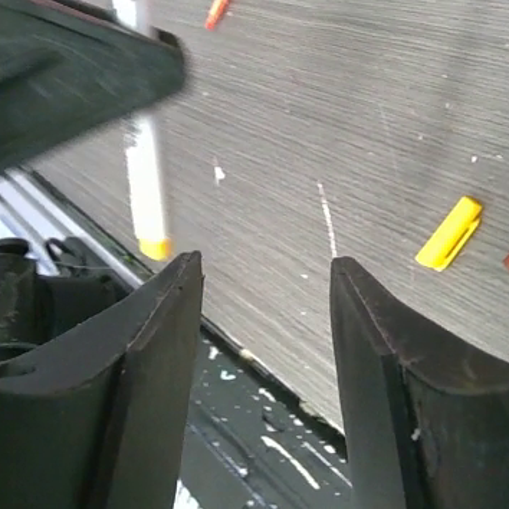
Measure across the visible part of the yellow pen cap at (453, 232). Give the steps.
Real span: about 4.1 cm
Endpoints: (427, 266), (477, 203)
Span in the image = sqrt((477 - 427)^2 + (266 - 203)^2) = 80 px
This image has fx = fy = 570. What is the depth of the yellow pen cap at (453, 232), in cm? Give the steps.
Depth = focal length * real span / span in the image = 570 * 4.1 / 80 = 29.2 cm
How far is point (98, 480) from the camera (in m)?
0.064
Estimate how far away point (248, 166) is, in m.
0.407
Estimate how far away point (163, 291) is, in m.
0.112
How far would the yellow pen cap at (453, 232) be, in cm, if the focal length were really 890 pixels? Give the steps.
Depth = focal length * real span / span in the image = 890 * 4.1 / 80 = 45.6 cm
